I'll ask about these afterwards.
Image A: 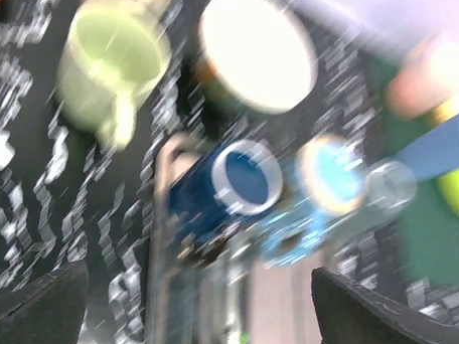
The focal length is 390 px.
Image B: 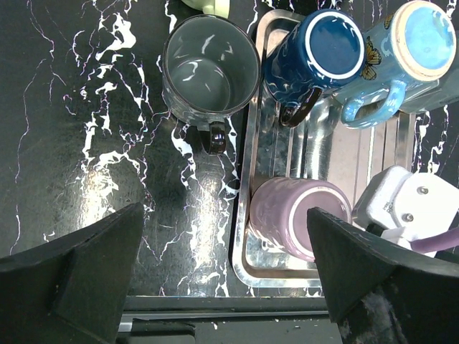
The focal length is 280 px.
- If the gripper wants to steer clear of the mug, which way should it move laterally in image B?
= left
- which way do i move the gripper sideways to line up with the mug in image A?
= left
